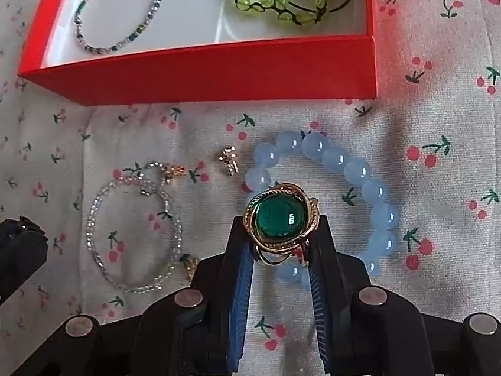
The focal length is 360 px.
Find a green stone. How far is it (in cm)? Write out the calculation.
Position in the image: (278, 214)
Edges: (263, 198), (298, 233)
Size in the image = √((298 - 263)² + (233 - 198)²) = 49 px
True size ≈ 1.5 cm
Depth = focal length × true size / size in the image = 360 × 1.5 / 49 = 11.0 cm
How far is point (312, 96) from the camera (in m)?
0.164
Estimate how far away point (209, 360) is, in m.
0.063
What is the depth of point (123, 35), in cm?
16.6
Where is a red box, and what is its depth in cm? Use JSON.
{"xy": [330, 65], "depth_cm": 13.0}
